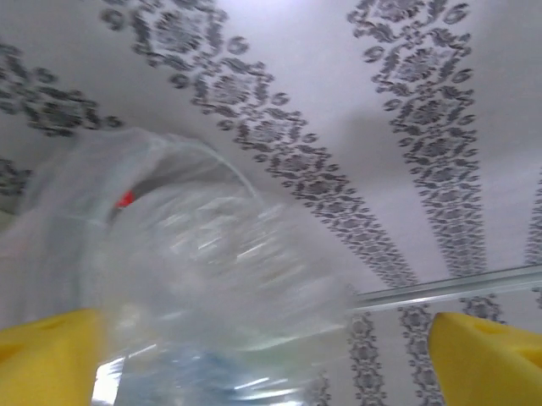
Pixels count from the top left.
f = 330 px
What is the depth value of point (357, 376)? Give it in metres. Just the number.

0.784

Out of point (419, 188) and point (436, 133), which is closer in?

point (436, 133)

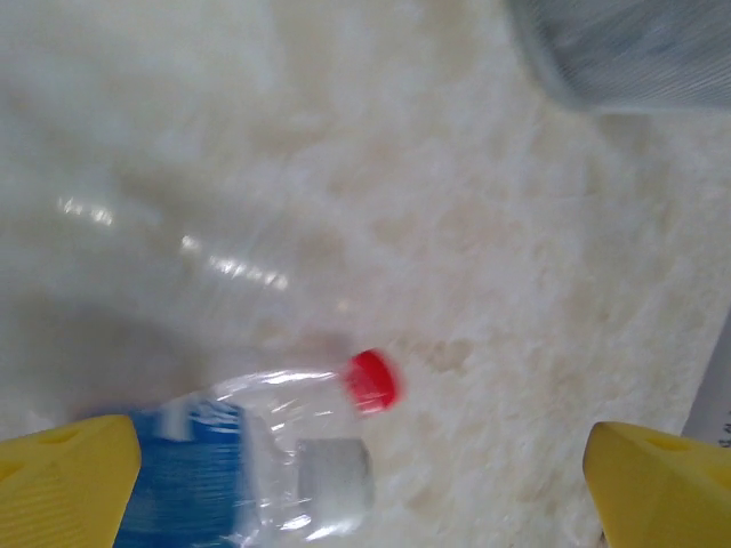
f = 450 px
What is the depth value of point (308, 78)? Give it in metres. Just the number.

0.213

Out of point (546, 490) and point (607, 34), which is closer in?

point (607, 34)

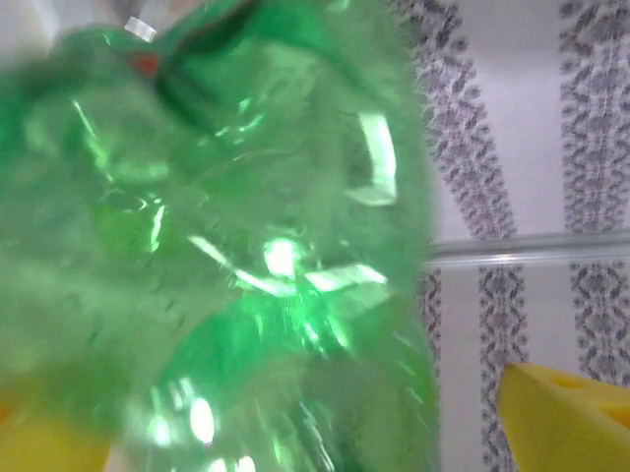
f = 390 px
What is the depth value of point (543, 235)? Give it in metres. Just the number.

0.614

Out of point (564, 59) and point (437, 88), which is closer in?

point (564, 59)

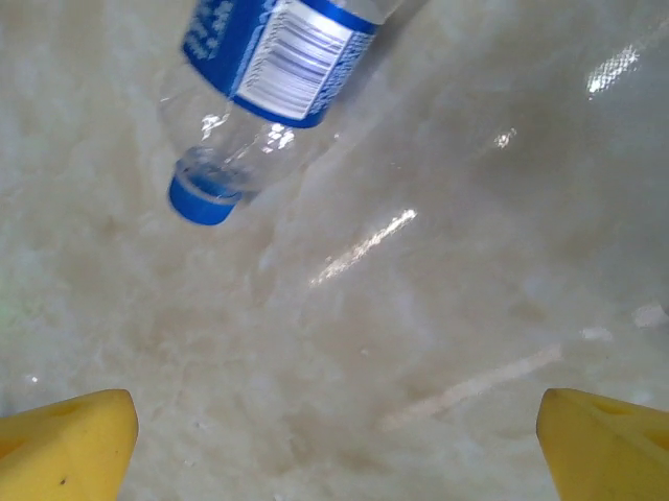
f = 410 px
What is the depth value of point (570, 70)? Give it in metres. Just the number.

0.138

Out of point (612, 452) and point (217, 209), which is closer in?

point (612, 452)

